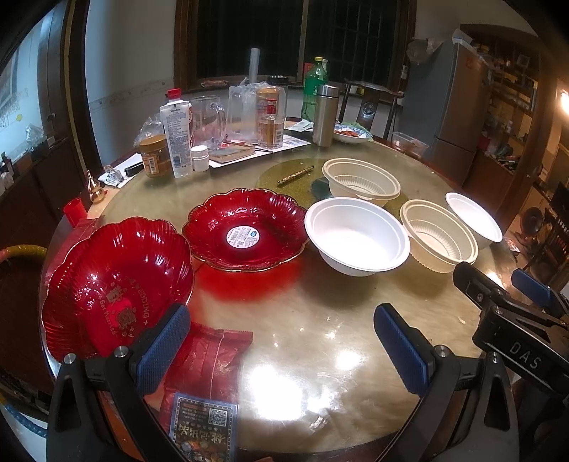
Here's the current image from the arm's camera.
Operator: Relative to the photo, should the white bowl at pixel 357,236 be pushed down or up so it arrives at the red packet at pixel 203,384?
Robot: Down.
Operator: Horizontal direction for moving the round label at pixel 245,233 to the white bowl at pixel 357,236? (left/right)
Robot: Right.
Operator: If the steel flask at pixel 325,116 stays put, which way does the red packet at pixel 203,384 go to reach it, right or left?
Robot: Right.
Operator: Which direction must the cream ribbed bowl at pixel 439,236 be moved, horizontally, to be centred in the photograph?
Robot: Left.
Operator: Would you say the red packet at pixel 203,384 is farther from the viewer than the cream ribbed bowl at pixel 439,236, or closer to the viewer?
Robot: Closer.
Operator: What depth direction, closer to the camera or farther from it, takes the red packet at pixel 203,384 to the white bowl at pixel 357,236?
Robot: Farther.
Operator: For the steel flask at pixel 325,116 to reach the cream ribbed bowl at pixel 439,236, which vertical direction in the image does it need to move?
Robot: Down.
